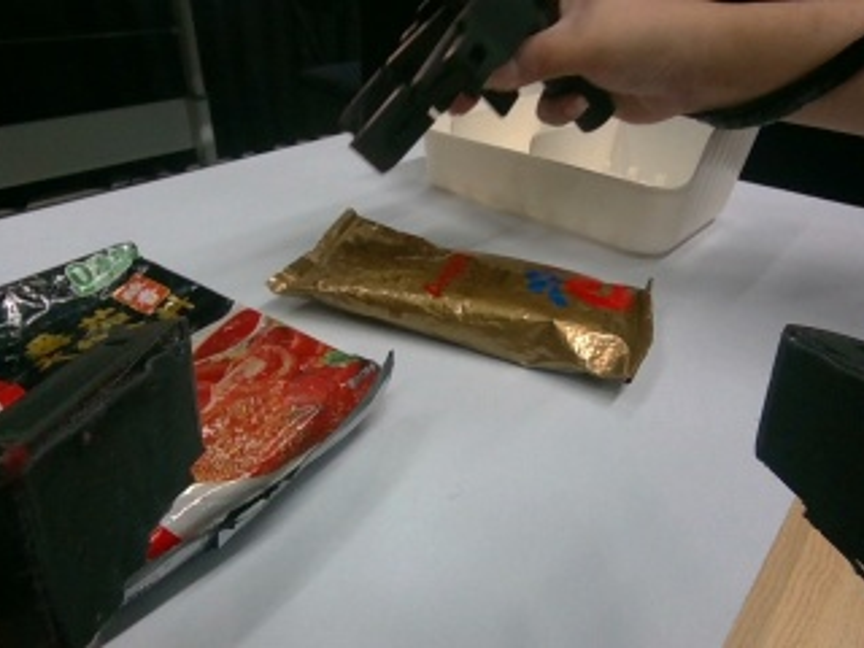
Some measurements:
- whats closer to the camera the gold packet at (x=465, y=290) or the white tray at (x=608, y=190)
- That would be the gold packet.
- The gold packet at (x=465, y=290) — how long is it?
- It's 19.1 cm long.
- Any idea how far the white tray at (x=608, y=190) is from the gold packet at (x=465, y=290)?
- roughly 14.3 cm
